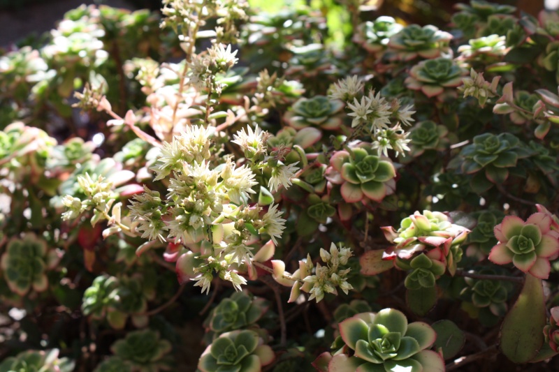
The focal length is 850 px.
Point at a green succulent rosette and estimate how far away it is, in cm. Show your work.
Location: (236, 353)
Endpoints: (200, 358), (271, 349)
Size in pixels = sqrt((271 - 200)^2 + (358 - 349)^2) = 72 px
Real size: about 5.9 cm
Distance = focal length * real size / size in pixels = 850 * 5.9 / 72 = 69.7 cm
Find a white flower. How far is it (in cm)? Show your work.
Location: (273, 223)
Endpoints: (273, 205), (274, 243)
Size in pixels = sqrt((274 - 273)^2 + (243 - 205)^2) = 38 px
Real size: about 2.7 cm
Distance = focal length * real size / size in pixels = 850 * 2.7 / 38 = 60.4 cm
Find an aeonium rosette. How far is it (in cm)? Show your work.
Location: (425, 241)
Endpoints: (388, 241), (465, 239)
Size in pixels = sqrt((465 - 388)^2 + (241 - 239)^2) = 77 px
Real size: about 5.8 cm
Distance = focal length * real size / size in pixels = 850 * 5.8 / 77 = 64.0 cm
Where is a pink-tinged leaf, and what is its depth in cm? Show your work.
Location: (523, 329)
Endpoints: (516, 363), (535, 277)
Size in pixels = sqrt((535 - 516)^2 + (363 - 277)^2) = 88 px
Real size: about 6.8 cm
Distance = focal length * real size / size in pixels = 850 * 6.8 / 88 = 65.7 cm
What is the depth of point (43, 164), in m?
0.893
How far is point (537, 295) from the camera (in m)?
0.654
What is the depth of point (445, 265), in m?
0.651
